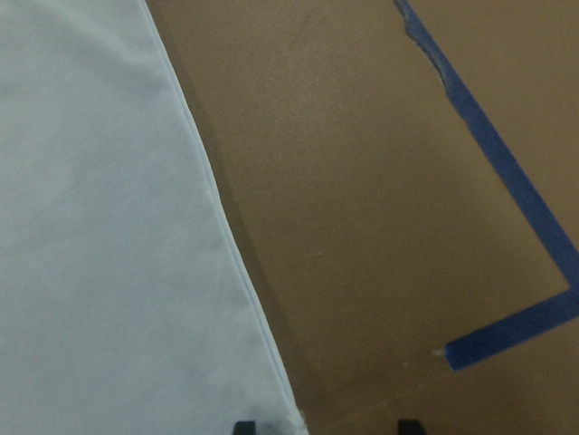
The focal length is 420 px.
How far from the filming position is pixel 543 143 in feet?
0.592

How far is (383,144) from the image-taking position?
7.50 inches

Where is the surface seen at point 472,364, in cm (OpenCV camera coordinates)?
(6.8, 5.5, 15.6)

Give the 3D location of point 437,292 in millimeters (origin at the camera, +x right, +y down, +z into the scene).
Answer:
(58, 30, 166)

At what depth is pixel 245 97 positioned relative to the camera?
0.209 meters

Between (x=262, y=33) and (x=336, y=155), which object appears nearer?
(x=336, y=155)

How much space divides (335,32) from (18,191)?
0.178 m

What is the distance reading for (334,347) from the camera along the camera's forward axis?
164 millimetres

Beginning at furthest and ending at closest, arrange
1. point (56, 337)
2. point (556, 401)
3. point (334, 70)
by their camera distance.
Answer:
point (334, 70)
point (56, 337)
point (556, 401)

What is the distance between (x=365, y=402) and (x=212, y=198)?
0.107 m

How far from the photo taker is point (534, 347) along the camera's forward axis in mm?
155

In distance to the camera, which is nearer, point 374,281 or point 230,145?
point 374,281

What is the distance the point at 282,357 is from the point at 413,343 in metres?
0.051

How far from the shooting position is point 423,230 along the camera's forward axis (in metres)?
0.175

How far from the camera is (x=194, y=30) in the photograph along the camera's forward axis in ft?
0.750

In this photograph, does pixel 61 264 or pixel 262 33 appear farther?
pixel 262 33

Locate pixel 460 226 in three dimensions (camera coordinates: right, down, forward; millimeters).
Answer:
(71, 4, 173)

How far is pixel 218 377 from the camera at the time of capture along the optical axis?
0.541 feet

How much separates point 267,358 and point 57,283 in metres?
0.102

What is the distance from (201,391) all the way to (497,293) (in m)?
0.122

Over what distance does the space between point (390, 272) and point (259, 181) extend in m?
0.071

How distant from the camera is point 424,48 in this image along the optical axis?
205 mm

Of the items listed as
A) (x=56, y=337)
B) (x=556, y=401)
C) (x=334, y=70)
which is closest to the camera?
(x=556, y=401)
